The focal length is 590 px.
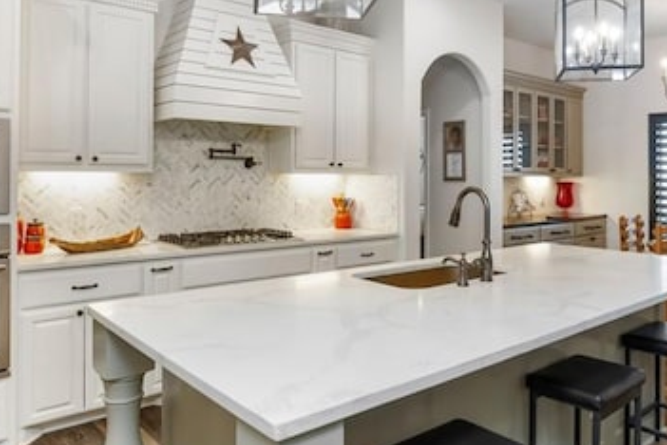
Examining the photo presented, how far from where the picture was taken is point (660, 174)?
6422 millimetres

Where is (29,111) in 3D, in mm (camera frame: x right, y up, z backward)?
(-1642, 610, -3203)

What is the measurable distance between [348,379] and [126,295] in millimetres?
2336

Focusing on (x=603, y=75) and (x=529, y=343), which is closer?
(x=529, y=343)

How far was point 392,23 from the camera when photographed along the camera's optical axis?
4551mm

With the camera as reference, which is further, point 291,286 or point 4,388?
point 4,388

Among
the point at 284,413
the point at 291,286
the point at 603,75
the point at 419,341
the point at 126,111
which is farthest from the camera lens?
the point at 126,111

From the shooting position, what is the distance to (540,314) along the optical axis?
1914mm

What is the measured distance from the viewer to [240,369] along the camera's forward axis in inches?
55.7

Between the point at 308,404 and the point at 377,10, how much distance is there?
4085 mm

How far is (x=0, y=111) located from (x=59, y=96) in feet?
1.57

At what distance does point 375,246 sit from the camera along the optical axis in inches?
176

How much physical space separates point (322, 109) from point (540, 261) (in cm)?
210

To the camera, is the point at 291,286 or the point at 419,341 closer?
the point at 419,341

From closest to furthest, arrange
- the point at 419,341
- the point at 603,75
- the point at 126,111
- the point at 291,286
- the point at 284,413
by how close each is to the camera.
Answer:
the point at 284,413 < the point at 419,341 < the point at 291,286 < the point at 603,75 < the point at 126,111

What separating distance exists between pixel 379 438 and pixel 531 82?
5.28 metres

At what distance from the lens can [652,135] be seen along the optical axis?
21.0 ft

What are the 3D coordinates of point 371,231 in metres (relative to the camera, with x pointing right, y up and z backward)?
(0.31, -0.06, -4.74)

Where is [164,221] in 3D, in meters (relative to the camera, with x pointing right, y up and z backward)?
(-1.15, 0.02, -4.06)

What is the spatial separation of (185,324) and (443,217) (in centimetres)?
439

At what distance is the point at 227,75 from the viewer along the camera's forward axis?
3776mm

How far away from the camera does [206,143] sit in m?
4.22

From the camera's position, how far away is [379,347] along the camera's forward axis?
1580mm
